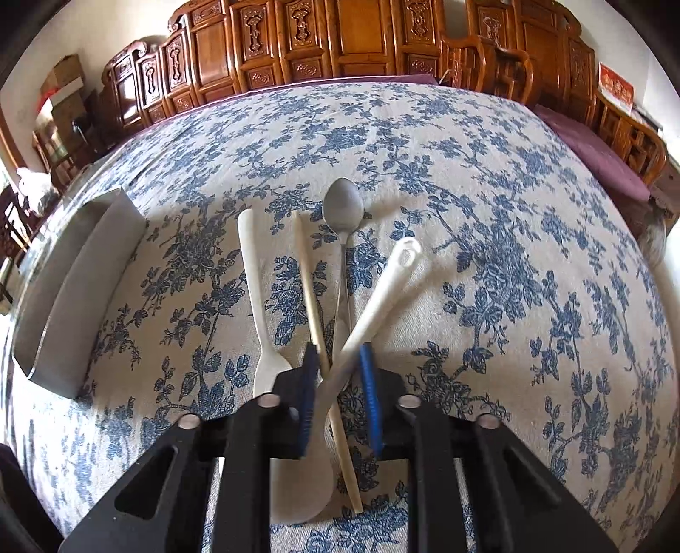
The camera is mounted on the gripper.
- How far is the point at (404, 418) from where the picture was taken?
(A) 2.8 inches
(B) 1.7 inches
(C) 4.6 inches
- A
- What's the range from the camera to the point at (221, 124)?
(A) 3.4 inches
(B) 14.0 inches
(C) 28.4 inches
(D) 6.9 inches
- B
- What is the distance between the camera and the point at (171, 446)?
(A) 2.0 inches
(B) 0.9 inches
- A
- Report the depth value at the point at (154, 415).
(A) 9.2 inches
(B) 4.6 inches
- B
